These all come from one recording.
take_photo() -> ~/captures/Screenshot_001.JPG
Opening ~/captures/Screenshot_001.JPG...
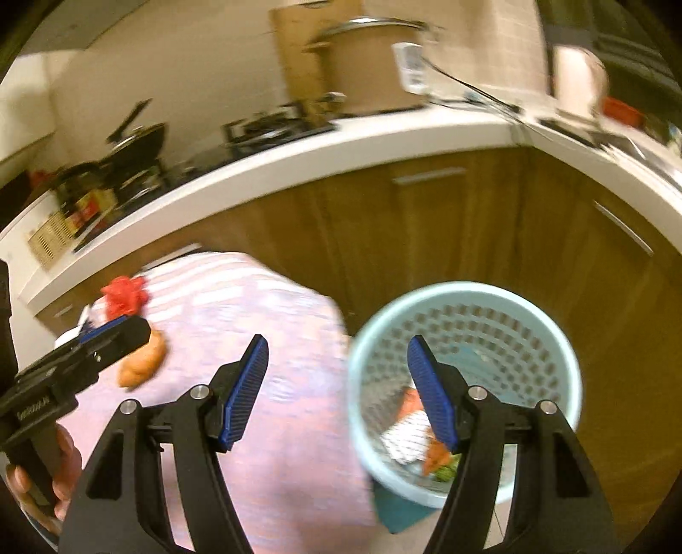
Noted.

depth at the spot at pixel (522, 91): 61.5 cm
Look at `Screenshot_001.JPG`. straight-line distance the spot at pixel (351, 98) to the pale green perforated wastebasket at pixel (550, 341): 57.7 cm
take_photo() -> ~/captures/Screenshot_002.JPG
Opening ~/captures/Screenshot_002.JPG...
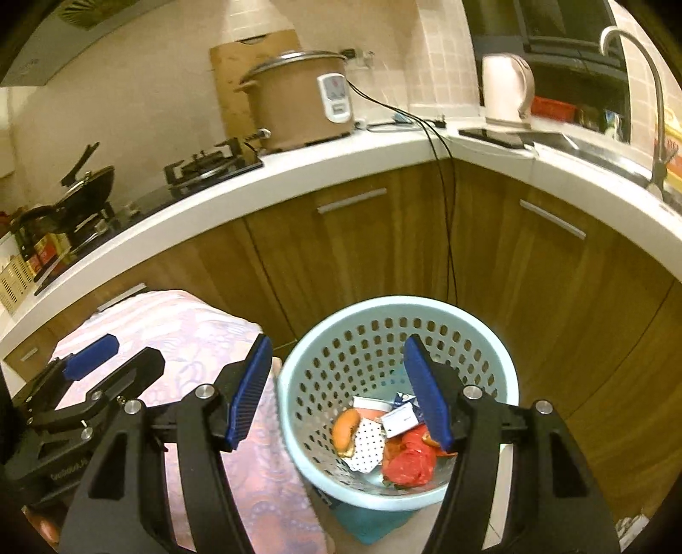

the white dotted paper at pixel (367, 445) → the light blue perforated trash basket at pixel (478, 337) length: 23.6 cm
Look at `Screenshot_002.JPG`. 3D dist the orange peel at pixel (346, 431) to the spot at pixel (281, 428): 16.5 cm
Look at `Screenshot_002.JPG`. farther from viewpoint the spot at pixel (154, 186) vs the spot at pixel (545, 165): The spot at pixel (154, 186)
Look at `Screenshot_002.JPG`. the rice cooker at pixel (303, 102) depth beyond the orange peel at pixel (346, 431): 13.1 cm
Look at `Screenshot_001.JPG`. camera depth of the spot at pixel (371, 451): 19.9 cm
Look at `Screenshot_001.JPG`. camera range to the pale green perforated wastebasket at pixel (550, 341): 23.6 cm
